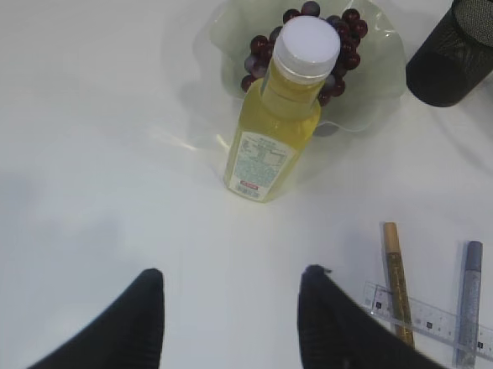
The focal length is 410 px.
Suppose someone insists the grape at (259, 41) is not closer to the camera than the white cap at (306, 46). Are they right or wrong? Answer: Right
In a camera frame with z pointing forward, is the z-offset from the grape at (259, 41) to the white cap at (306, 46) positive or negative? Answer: Negative
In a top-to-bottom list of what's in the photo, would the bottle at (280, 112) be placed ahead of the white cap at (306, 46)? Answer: No
